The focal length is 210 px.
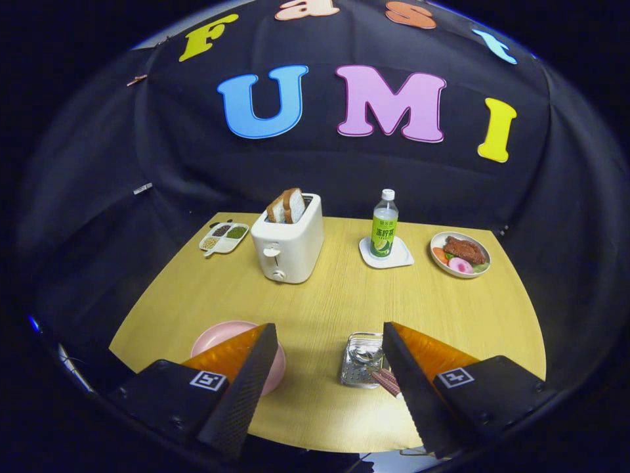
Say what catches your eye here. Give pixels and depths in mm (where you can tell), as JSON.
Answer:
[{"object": "wire cutlery holder", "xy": [359, 362]}, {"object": "bench", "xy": [326, 308], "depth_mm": 447}, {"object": "pink plate", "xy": [214, 339], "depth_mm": 377}]

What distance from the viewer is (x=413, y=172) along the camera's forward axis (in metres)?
0.66

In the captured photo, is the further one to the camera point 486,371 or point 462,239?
point 462,239

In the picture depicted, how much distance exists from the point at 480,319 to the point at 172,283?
0.84 meters

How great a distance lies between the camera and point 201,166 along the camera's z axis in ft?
2.66

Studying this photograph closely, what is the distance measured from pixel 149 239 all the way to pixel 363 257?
1.00 m

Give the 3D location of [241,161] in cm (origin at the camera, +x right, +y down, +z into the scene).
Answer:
(-29.1, -33.9, 76.7)

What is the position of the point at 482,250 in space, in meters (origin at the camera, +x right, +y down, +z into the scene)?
(0.487, 0.042, 0.489)

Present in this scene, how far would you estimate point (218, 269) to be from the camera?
0.59 meters

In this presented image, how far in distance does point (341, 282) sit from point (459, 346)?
32.8 centimetres

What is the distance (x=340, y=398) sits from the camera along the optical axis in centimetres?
26.4

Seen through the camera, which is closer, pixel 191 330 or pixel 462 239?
pixel 191 330

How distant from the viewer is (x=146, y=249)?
0.83m

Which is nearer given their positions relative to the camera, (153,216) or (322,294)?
(322,294)

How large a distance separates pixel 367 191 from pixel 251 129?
0.51 m

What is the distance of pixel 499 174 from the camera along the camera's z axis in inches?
21.82

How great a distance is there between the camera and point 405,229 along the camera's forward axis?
26.57 inches

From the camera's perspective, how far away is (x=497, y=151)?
504 millimetres
